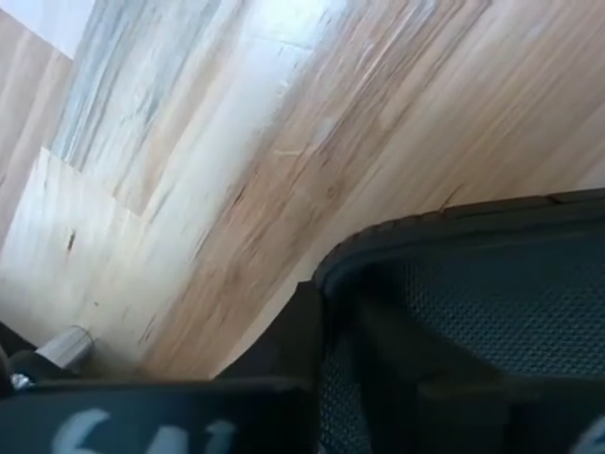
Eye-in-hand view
- Who is nearer to the camera, the point at (553, 322) or the point at (101, 231)?
- the point at (553, 322)
- Please report the distance between the lens and the point at (80, 320). (Unit: centimeters)
- 14.5 cm
- Report the depth value at the point at (87, 27). (Unit: centimeters)
- 11.3 cm
- Which lies at the greater depth: the point at (561, 78) or the point at (62, 134)?
- the point at (62, 134)
- How far does the point at (77, 305) lie from the point of view of this shot? (Unit: centimeters)
- 14.3 cm
- Compute the norm of the vector from the point at (80, 320) to the point at (101, 231). (Unit: centimeters)
- 3.8 cm
